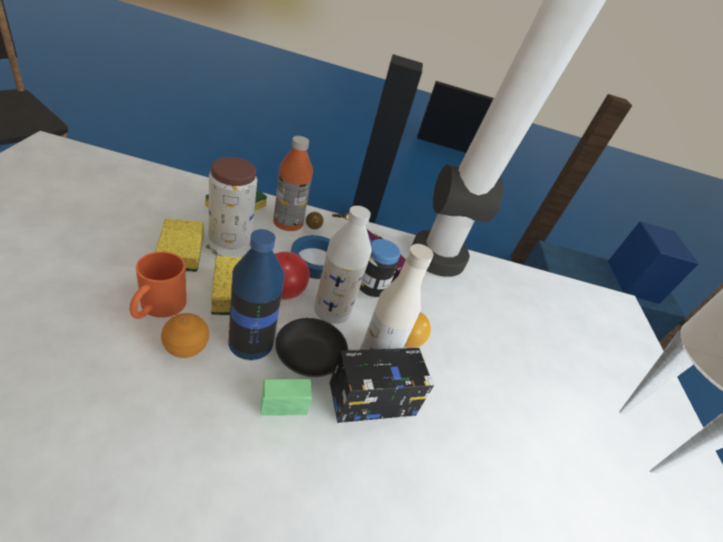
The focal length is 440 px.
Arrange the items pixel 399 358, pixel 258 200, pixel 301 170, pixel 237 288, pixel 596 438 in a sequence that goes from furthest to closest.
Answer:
pixel 258 200, pixel 301 170, pixel 596 438, pixel 399 358, pixel 237 288

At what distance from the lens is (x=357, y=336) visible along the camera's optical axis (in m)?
0.72

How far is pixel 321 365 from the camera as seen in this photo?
0.66 metres

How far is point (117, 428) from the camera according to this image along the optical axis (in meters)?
0.53

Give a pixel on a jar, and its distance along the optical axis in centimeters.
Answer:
(380, 267), 75.1 centimeters

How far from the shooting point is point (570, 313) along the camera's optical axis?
91.1 cm

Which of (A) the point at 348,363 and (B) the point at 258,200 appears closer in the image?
(A) the point at 348,363

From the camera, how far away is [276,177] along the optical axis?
2805 millimetres

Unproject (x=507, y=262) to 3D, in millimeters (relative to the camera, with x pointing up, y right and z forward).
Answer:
(20, 333, 996)

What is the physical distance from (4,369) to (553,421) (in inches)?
30.48

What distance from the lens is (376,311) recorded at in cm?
61.0

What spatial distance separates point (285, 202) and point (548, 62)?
49.9 cm

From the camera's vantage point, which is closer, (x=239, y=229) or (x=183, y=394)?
(x=183, y=394)

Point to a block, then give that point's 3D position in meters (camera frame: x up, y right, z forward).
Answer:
(286, 397), at (-0.162, -0.097, 0.562)

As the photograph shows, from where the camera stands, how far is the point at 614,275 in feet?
6.74

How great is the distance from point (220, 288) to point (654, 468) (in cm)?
57.8

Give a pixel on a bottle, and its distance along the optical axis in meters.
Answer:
(399, 303), 0.577 meters

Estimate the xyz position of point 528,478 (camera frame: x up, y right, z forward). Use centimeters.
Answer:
(-28.9, 23.2, 60.7)

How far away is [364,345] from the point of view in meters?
0.65

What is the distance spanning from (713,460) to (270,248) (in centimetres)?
78.2
